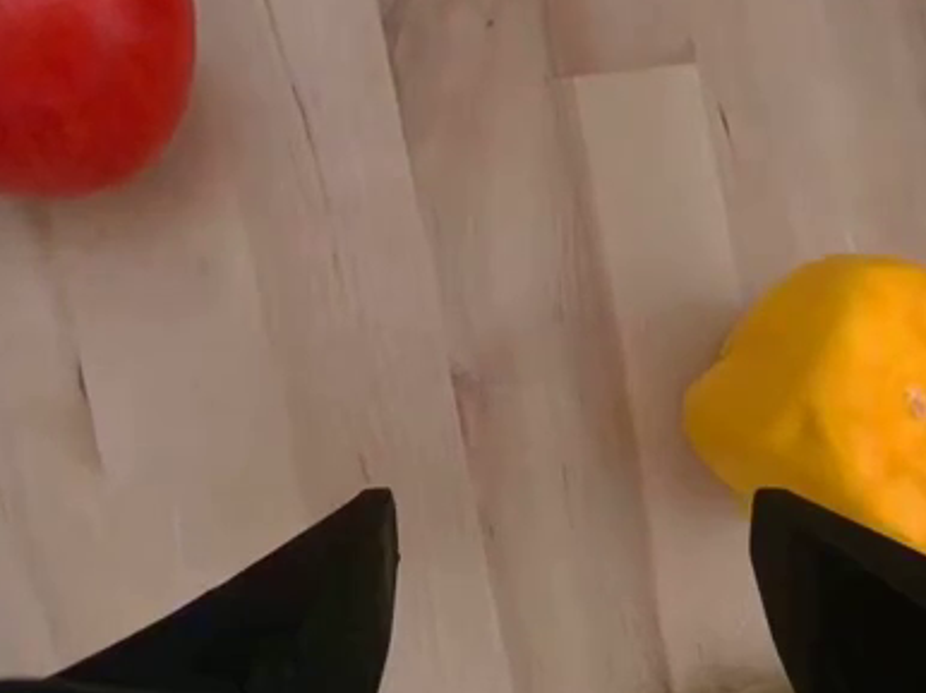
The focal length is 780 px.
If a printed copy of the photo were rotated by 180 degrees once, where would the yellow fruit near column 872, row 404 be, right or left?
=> Left.
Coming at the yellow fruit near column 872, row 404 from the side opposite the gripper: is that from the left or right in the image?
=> Right.
